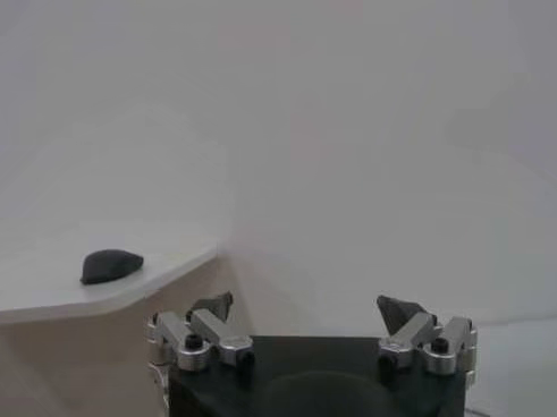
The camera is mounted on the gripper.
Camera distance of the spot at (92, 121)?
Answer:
74.1 cm.
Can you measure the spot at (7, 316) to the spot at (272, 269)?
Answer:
41.3 cm.
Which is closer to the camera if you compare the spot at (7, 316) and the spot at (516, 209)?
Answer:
The spot at (7, 316).
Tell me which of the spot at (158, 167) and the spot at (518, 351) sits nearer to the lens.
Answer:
The spot at (518, 351).
